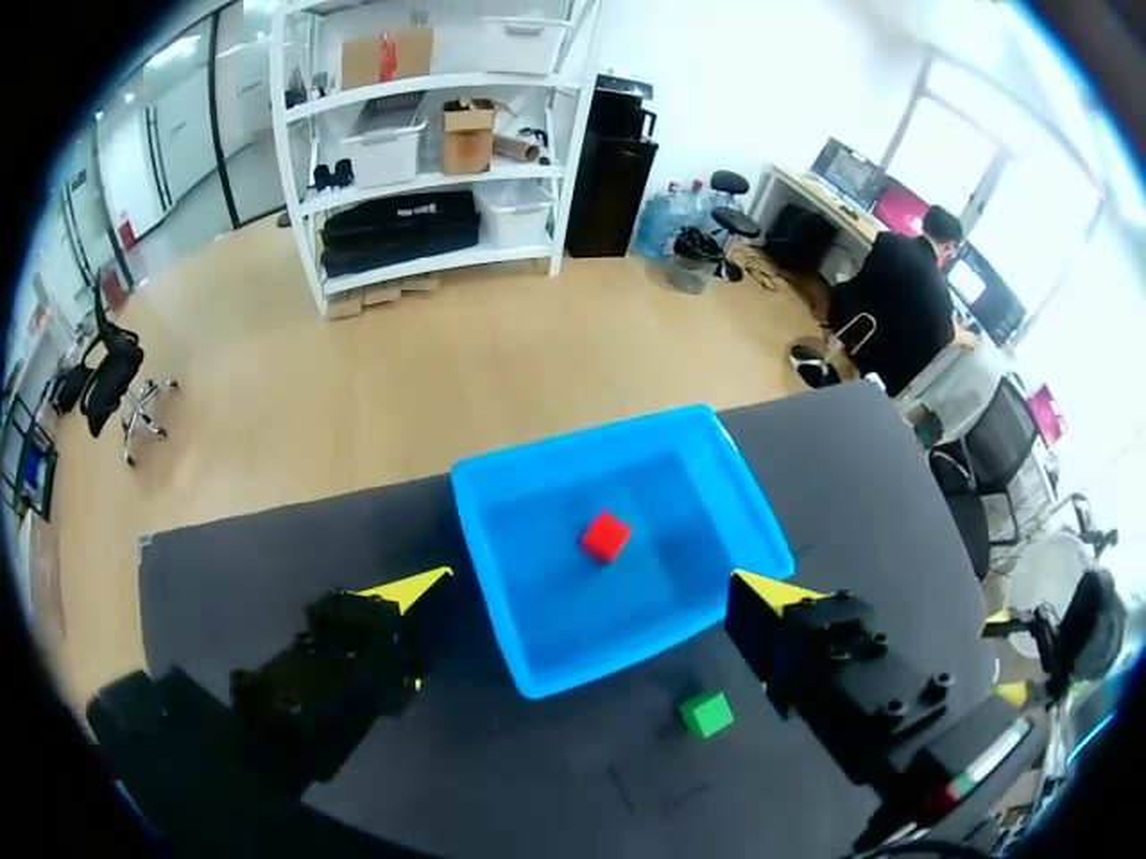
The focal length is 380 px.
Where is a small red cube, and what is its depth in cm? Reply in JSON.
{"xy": [606, 537], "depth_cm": 28.5}
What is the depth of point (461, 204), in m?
1.378
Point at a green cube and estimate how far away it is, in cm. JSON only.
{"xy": [706, 714], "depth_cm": 22.3}
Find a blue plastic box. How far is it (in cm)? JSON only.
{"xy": [575, 618], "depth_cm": 27.5}
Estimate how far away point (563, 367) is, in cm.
140.0
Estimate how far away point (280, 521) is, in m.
0.258
